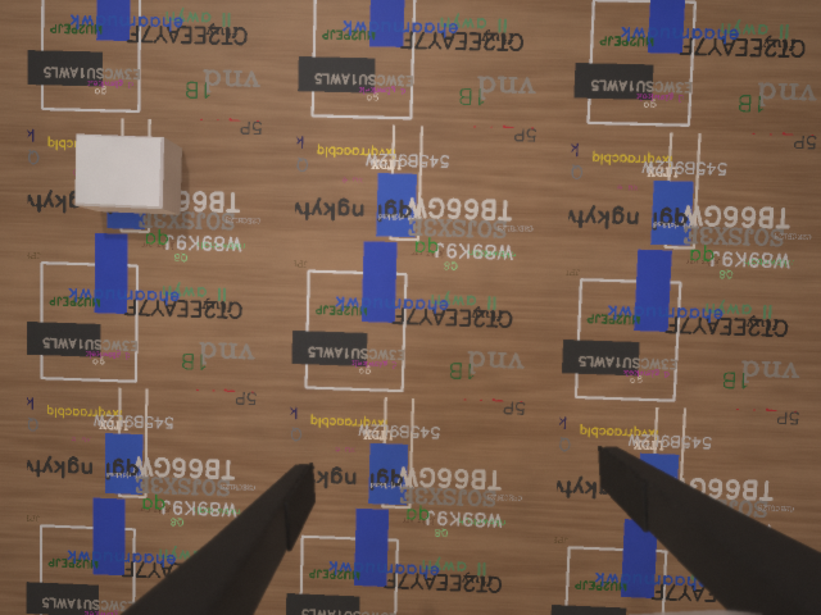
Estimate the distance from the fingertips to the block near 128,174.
228 millimetres
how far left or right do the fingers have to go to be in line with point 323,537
68 millimetres to the left
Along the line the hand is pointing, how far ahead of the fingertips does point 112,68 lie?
112 millimetres
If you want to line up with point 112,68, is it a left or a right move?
left
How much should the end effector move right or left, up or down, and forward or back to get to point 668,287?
131 millimetres to the right; 65 millimetres up; 112 millimetres forward
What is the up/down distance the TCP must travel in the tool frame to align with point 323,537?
83 millimetres down
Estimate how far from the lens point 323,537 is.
271 millimetres
